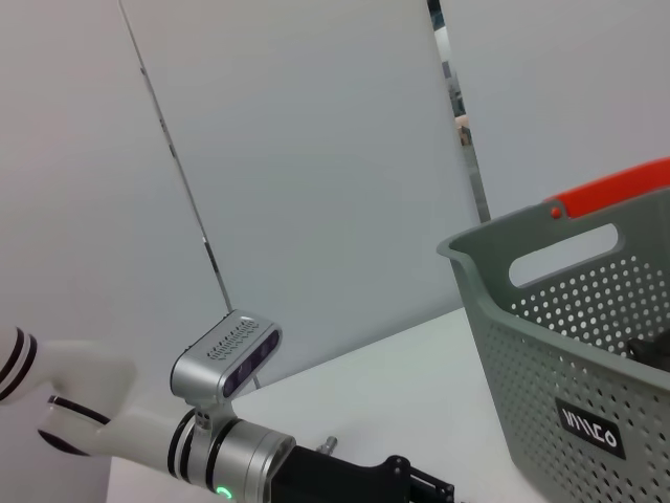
### Which one is farther, camera-wise: the surface at <552, 73> or the surface at <626, 218>?
The surface at <552, 73>.

### Could you check which is nearer to the camera, the surface at <354, 210> or the surface at <584, 163>?
The surface at <584, 163>.

### Checking: how far is the surface at <428, 406> from my camera right now, in centimeters? Roughly is fine. Say it as you would aloud.
Sixty-seven centimetres.

### Camera distance of the surface at <255, 99>, in centimeters? Roughly is fine. Say it as you would aloud.
Eighty-two centimetres.

